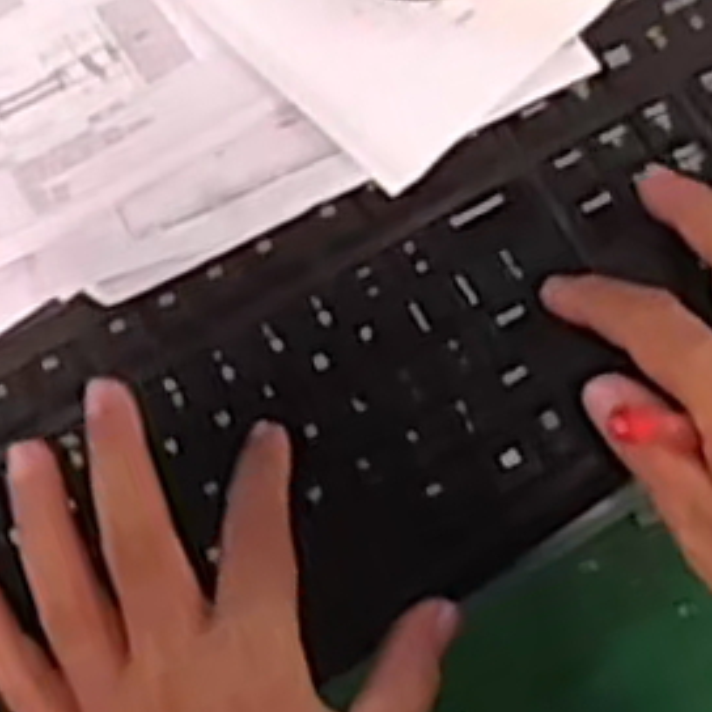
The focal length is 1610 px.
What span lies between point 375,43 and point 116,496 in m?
0.20

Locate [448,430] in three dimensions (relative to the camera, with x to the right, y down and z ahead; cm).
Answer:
(3.2, 2.5, 55.4)

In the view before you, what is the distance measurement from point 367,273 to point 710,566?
0.523ft

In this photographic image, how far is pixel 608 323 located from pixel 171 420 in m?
0.15

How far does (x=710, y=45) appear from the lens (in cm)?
59.4

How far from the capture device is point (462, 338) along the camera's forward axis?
0.56 meters

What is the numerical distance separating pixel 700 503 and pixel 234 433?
0.16 meters

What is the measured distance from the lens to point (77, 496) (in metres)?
0.53

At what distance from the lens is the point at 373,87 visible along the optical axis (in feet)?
1.91

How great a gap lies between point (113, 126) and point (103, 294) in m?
0.07

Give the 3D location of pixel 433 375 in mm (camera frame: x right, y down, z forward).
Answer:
(27, 7, 558)

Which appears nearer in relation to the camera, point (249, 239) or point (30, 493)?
point (30, 493)

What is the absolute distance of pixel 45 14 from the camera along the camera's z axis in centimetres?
60.3

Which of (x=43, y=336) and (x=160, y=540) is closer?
(x=160, y=540)

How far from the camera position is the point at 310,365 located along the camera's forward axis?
55.9cm

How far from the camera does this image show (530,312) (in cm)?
56.1

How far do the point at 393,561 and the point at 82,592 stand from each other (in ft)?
0.34

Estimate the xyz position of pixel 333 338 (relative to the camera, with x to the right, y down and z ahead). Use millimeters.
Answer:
(-8, -6, 562)

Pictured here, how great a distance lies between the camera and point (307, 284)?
568mm

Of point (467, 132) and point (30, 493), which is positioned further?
point (467, 132)

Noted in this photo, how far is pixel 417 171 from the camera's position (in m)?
0.57
